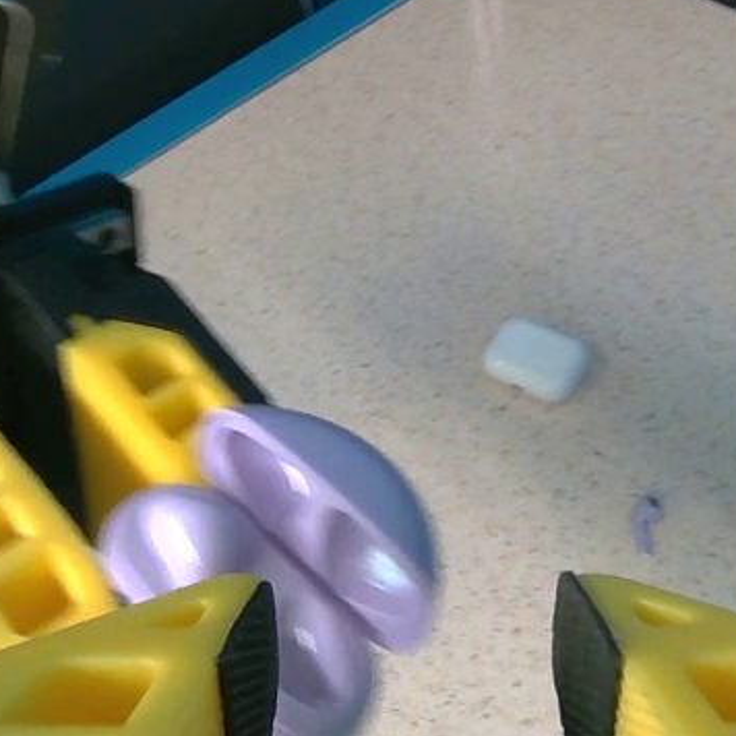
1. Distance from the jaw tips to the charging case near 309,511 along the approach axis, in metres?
0.027 m from the fingertips.
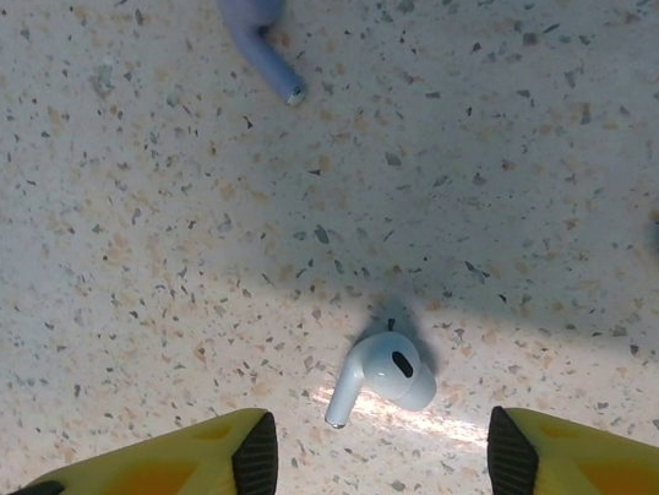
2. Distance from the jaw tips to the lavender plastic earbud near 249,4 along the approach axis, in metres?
0.049 m from the fingertips.
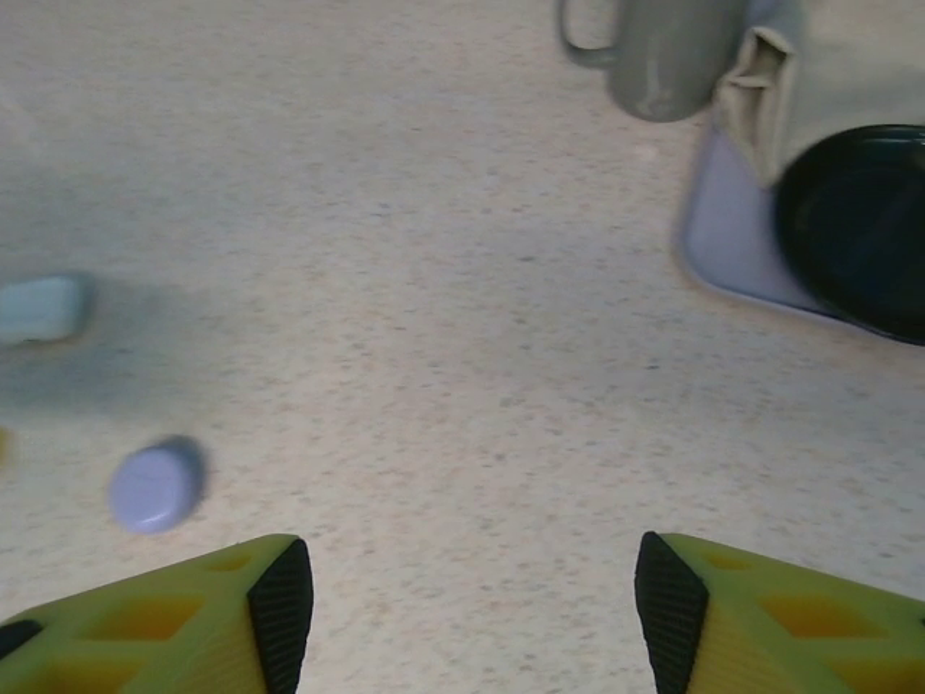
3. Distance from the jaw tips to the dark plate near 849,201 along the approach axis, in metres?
0.274 m from the fingertips.
